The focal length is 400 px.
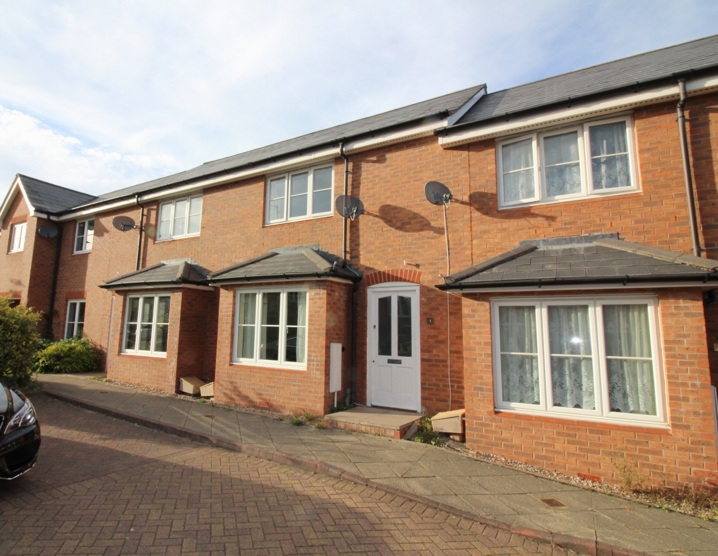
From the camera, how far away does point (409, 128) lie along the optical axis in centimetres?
814

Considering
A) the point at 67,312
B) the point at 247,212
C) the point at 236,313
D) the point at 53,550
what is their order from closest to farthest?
the point at 53,550
the point at 236,313
the point at 247,212
the point at 67,312

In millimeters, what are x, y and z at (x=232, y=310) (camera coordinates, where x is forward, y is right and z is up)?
(8852, -2789, -717)

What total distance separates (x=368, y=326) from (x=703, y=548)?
18.1ft

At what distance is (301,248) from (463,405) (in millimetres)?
4879

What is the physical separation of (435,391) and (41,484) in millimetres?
5590

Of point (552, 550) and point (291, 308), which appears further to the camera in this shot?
point (291, 308)

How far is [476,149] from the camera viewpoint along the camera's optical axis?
755cm

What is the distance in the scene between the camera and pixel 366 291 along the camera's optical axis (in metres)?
8.20

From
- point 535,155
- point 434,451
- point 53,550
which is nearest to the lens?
point 53,550

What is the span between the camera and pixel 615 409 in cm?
528

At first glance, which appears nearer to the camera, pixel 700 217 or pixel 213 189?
pixel 700 217

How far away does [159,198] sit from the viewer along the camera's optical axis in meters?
12.1

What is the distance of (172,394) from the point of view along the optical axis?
30.9 feet

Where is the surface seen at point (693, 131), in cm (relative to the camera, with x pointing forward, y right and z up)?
(601, 500, 220)

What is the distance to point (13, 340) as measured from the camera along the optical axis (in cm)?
878

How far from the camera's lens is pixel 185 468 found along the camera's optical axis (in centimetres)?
507

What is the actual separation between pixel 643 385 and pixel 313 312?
5.22 m

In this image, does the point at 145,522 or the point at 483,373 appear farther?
the point at 483,373

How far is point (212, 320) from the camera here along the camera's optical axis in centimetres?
1037

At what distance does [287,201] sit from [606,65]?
7.59 m

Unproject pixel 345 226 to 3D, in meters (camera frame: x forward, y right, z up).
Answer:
(8.58, -0.29, 1.10)

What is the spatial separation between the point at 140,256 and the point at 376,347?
8.63 m
